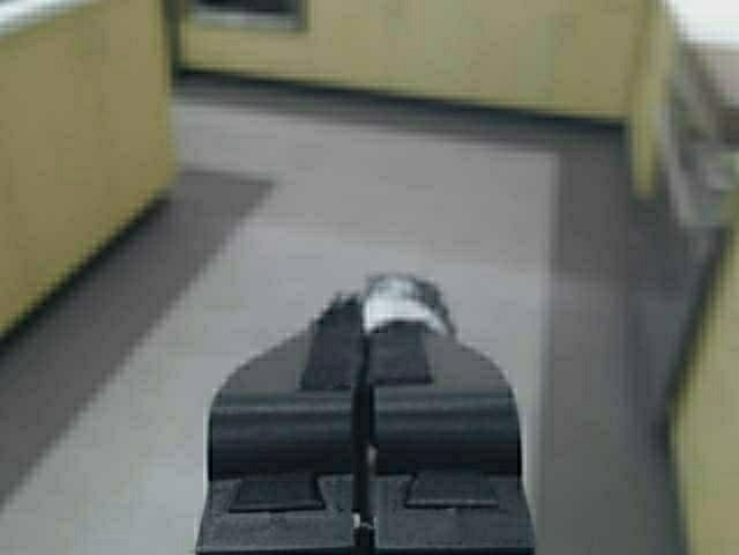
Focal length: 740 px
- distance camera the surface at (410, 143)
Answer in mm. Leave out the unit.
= 3140
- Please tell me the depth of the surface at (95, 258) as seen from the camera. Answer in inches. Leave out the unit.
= 89.7
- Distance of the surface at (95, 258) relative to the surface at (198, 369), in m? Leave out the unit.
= 0.649
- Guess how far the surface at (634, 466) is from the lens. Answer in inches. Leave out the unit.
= 66.0
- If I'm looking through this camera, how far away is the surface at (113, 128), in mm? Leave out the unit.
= 2196
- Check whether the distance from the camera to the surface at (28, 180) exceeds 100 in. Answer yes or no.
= no
